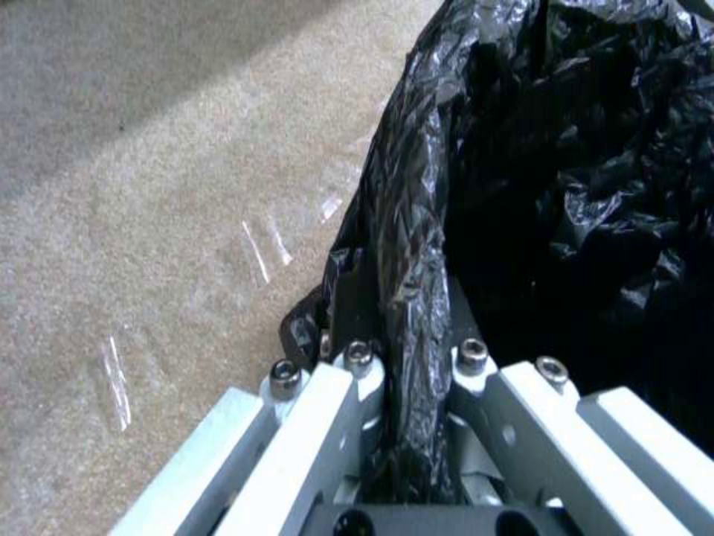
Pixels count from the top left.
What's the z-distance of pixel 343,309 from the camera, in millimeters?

114 mm.

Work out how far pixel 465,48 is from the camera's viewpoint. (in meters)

0.126 m or so.

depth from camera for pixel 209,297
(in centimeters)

Roughly 30.2 cm from the viewpoint.

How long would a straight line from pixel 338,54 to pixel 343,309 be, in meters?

It's about 0.372 m.

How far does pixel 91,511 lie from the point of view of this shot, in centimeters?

About 24.0 cm from the camera.

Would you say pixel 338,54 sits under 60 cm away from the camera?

yes

